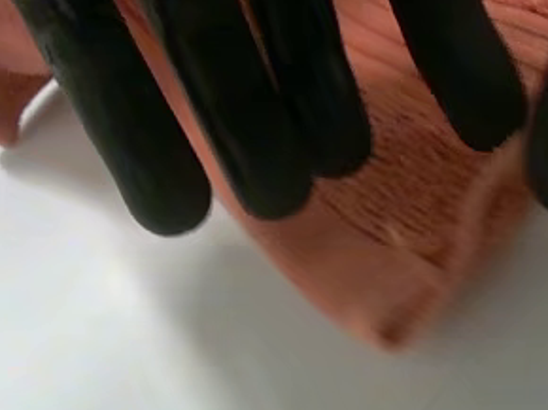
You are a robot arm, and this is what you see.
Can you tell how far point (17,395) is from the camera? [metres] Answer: 0.190 metres.
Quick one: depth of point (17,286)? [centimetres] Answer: It's about 23.3 centimetres away.
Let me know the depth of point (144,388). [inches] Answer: The camera is 6.3 inches from point (144,388).
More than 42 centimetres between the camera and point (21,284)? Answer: nope
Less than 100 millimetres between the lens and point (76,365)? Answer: nope
